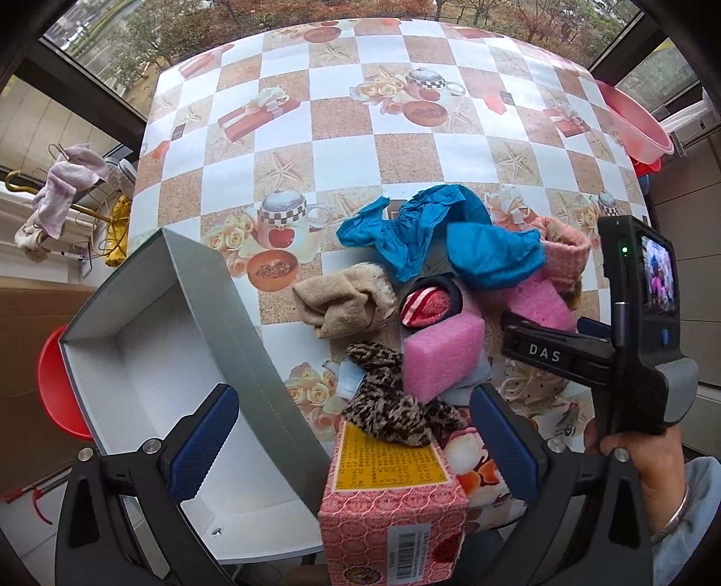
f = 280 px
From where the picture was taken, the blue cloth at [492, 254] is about 18.8 centimeters away.
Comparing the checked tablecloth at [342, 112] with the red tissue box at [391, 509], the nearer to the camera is the red tissue box.
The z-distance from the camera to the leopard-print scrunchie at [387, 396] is 17.3 centimeters.
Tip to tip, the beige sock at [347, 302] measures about 7.7 centimeters.
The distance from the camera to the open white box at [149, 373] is 26.2 centimeters.
